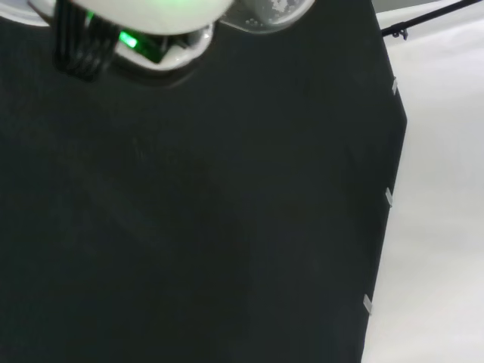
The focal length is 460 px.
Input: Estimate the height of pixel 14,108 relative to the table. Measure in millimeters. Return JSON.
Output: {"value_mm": 0}
